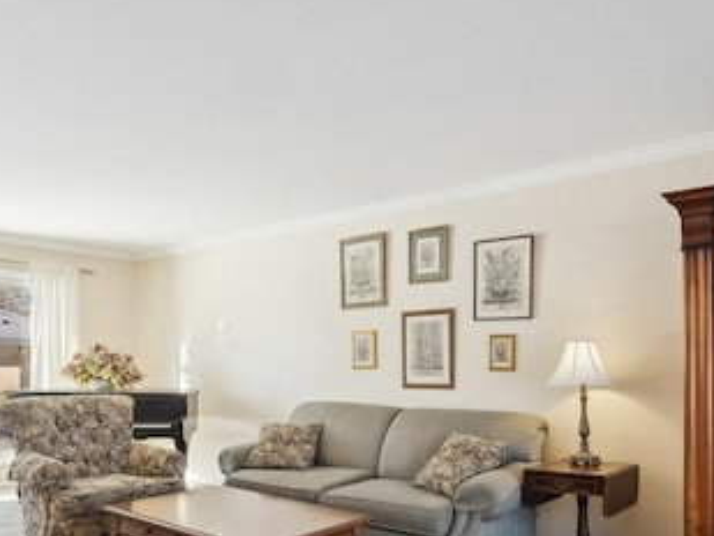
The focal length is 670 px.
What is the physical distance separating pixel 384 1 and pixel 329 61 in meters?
0.53

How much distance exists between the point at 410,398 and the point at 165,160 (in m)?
2.34

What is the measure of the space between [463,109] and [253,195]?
7.08ft

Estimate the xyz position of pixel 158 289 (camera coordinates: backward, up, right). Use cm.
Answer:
(-752, -29, -212)

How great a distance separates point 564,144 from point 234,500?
2.77 metres

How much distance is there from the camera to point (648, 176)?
3.96 meters

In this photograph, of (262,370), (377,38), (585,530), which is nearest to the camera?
(377,38)

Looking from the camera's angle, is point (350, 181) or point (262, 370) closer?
point (350, 181)

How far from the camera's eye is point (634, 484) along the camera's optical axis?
3.56 metres

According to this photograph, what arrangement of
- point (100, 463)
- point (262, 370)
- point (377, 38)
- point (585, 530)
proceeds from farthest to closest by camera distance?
point (262, 370) → point (100, 463) → point (585, 530) → point (377, 38)

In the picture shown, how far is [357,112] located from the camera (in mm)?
3554

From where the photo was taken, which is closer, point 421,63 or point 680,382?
point 421,63

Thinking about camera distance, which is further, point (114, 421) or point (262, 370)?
point (262, 370)

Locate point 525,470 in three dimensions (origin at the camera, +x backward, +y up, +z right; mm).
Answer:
(-3581, -1137, 949)

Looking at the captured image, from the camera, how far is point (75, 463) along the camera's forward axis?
4600 millimetres

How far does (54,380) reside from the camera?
683cm

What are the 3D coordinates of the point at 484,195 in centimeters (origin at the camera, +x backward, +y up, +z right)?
(-473, 47, 89)

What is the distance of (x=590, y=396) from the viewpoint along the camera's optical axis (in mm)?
4015

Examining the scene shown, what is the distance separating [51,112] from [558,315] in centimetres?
304

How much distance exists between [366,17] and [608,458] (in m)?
2.81

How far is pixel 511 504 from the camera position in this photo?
343cm

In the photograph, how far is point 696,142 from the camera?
3759 millimetres

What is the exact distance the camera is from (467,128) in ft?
12.2
